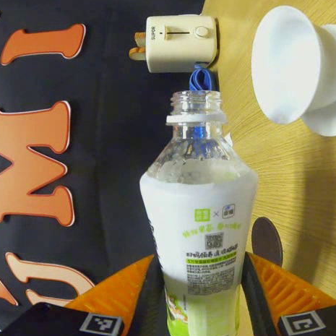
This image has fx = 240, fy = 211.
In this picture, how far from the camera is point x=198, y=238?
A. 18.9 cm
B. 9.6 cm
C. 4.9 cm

B. 9.6 cm

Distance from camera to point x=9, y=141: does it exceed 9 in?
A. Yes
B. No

A. Yes

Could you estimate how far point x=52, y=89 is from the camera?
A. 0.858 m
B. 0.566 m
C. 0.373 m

B. 0.566 m

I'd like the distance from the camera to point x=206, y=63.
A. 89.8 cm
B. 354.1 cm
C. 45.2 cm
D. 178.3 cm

C. 45.2 cm

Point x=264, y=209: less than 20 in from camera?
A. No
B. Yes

B. Yes

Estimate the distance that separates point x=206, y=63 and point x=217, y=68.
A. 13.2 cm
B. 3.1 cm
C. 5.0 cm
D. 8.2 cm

B. 3.1 cm

